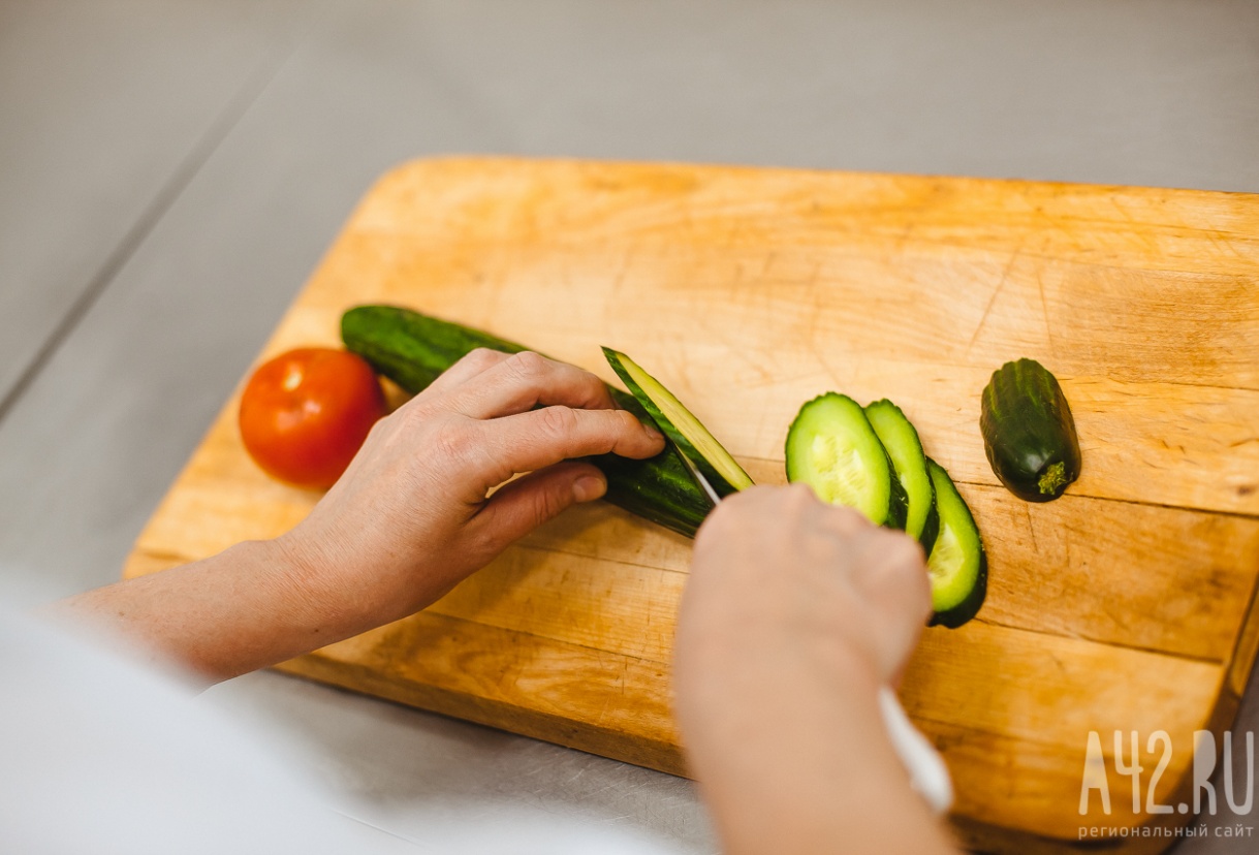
Q1. Work out how far the cucumber slice at (954, 557) is from the camera's viewpoint.
A1. 37.6 centimeters from the camera.

Q2. Work out how far the red tomato at (309, 414) is from the camera's viewpoint.
A2. 44.8 centimeters from the camera.

Q3. Work out how far the cucumber at (449, 342) is from the camera's viewpoint.
A3. 46.5 centimeters from the camera.

Q4. The cucumber at (449, 342) is bigger or the cucumber slice at (954, 557) is bigger?
A4. The cucumber is physically larger.

